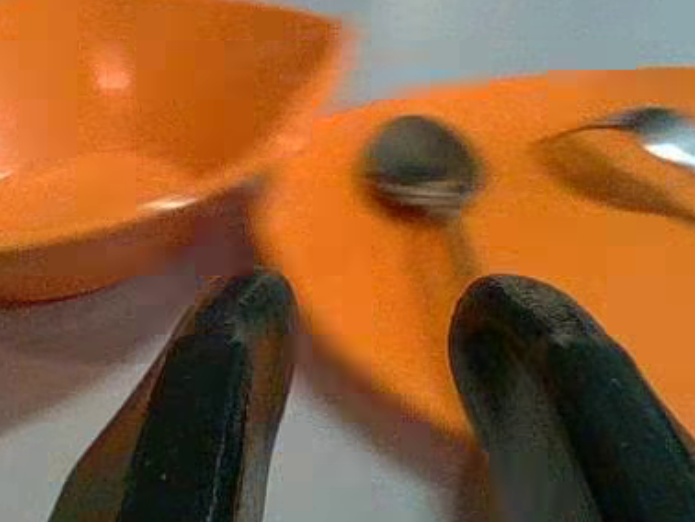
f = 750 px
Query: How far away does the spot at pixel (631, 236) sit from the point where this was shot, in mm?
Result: About 240 mm
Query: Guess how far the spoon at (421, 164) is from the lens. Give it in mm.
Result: About 265 mm
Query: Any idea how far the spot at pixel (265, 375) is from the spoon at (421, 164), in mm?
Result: About 196 mm
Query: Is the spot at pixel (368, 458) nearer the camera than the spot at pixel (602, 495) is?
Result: Nope
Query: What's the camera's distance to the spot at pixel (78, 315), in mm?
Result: About 217 mm
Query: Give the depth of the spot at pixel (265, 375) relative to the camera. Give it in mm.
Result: About 78 mm
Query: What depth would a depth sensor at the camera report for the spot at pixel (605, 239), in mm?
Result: About 240 mm
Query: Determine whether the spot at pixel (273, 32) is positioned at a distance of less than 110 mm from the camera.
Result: Nope
